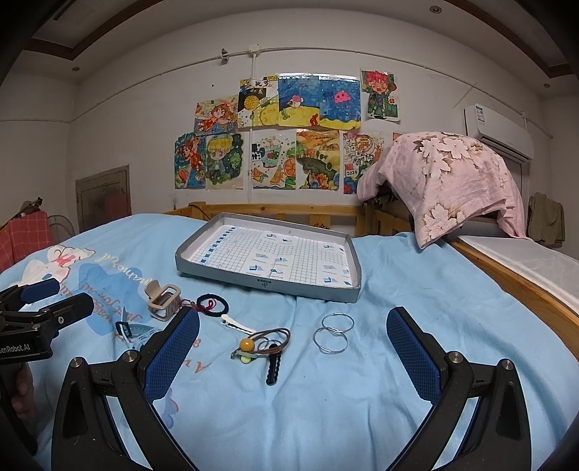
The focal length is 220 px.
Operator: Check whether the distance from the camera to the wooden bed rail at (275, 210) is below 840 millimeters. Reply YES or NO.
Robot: NO
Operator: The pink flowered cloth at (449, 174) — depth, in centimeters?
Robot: about 47.0 centimeters
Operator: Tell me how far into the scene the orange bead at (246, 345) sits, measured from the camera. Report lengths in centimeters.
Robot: about 23.4 centimeters
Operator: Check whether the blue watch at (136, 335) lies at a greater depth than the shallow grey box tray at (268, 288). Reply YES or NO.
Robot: NO
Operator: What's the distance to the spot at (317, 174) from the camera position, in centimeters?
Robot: about 126.1 centimeters
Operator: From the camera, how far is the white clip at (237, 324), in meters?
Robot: about 0.296 meters
